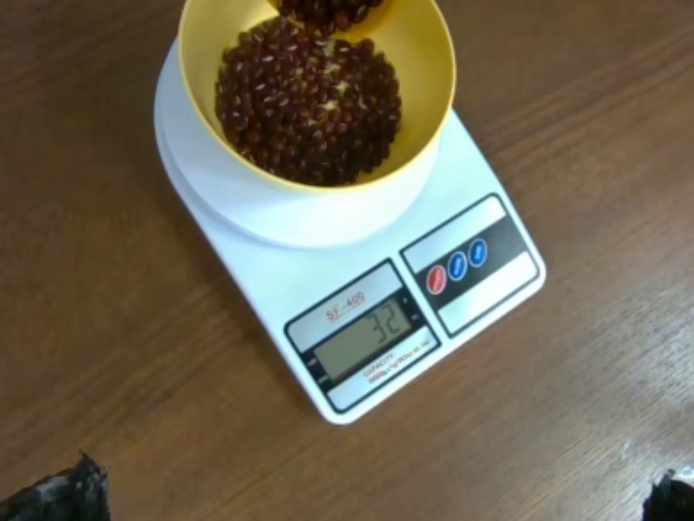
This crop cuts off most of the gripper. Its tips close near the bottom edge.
> In the wrist-mounted camera's picture, how far above or below the tool's aim does the beans seen at (307,97) appear in cm? Reply in plain English.
In the gripper's frame, the beans seen at (307,97) sits relative to its pointing line, up or down, at 3.8 cm up.
> Does the end effector need a leftward or rightward shift to align with the beans seen at (307,97)? Reply in plain English.
From the hand's current position, the beans seen at (307,97) are to the left.
> gripper axis vs the scale seen at (500,193): inside 4.5 cm? Write 1 for yes and 0 for no.
0
> Are my finger tips less than 9 cm off from the display seen at (368,338)? Write 1 for yes and 0 for no.
0
